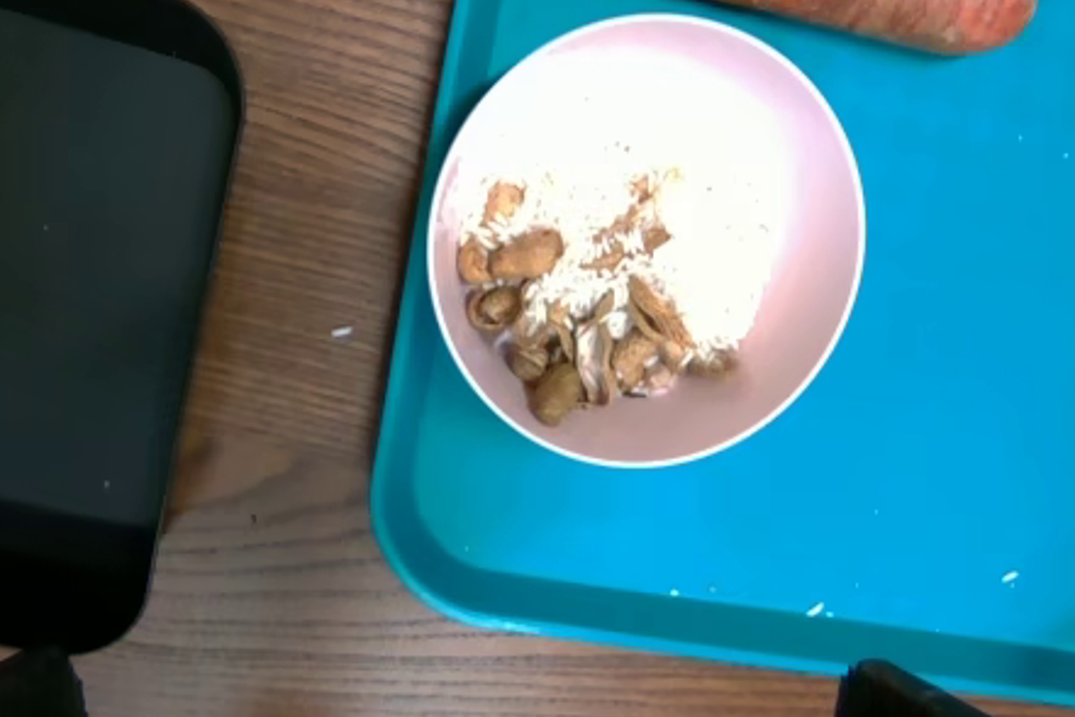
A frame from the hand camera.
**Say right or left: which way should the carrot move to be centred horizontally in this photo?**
left

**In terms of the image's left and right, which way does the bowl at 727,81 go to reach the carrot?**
right

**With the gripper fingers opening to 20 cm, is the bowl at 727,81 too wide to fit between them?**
no

